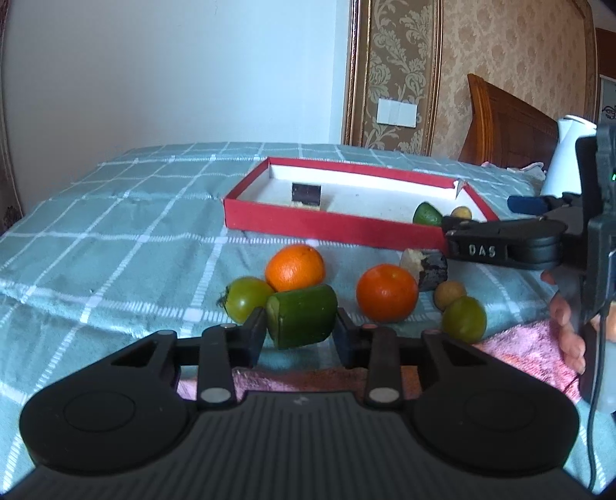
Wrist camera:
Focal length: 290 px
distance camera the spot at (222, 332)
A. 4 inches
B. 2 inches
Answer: A
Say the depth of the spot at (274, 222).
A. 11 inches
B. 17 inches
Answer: A
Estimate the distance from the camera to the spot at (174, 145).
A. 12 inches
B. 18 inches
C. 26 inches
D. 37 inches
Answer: C
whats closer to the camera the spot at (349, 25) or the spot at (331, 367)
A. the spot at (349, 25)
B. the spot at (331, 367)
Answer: B
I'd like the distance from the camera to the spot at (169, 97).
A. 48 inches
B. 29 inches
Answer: B
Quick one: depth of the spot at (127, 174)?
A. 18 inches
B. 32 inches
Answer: A
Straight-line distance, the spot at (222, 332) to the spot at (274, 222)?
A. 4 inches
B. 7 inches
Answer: B
